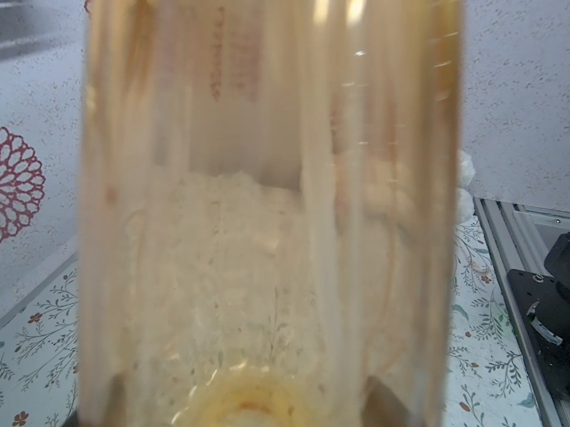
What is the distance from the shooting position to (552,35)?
1.883 feet

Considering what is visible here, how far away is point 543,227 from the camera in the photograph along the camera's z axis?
674mm

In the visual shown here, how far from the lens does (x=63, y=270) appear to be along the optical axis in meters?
0.499

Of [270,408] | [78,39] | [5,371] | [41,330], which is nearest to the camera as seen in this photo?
[270,408]

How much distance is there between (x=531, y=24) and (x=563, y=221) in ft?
1.210

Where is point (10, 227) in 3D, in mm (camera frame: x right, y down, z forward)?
(-429, 20, 423)

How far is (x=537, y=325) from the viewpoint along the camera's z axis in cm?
45.8

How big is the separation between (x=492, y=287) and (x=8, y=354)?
73.3cm

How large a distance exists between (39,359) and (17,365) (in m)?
0.027

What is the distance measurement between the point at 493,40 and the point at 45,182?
813mm

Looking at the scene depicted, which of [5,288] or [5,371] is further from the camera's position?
[5,288]

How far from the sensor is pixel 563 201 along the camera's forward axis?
2.331 ft

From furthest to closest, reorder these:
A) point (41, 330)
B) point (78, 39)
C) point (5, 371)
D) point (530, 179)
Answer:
point (530, 179), point (78, 39), point (41, 330), point (5, 371)

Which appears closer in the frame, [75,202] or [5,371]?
[5,371]

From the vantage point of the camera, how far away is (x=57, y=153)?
479 mm

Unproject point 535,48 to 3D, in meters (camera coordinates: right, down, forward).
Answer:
(0.426, -0.265, 0.587)

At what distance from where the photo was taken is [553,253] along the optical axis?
1.469 feet

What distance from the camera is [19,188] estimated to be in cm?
42.8

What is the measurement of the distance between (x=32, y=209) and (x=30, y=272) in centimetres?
10.3

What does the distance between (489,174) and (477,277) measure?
0.274m

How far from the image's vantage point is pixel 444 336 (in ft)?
1.432

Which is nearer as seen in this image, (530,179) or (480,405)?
(480,405)

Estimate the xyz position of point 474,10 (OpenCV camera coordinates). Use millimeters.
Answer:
(323, -329, 576)
